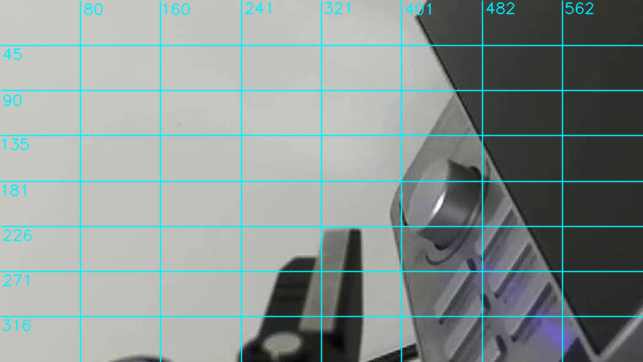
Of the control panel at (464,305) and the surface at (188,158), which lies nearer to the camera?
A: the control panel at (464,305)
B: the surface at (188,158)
A
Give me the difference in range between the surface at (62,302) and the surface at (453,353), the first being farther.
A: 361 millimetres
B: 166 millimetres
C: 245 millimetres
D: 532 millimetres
B
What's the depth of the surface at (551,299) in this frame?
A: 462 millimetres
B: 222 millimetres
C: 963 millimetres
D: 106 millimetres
B
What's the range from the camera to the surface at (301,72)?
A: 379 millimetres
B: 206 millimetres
A
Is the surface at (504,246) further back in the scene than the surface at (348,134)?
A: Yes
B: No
B
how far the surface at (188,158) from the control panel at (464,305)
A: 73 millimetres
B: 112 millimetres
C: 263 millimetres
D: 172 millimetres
D
